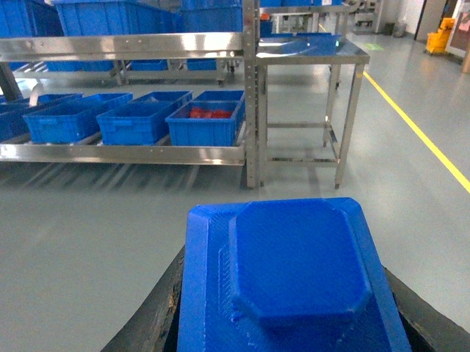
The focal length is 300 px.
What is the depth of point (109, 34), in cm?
133.7
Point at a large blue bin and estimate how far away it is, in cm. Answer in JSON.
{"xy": [284, 275], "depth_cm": 6.1}
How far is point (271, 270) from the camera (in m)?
0.06
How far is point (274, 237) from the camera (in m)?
0.07
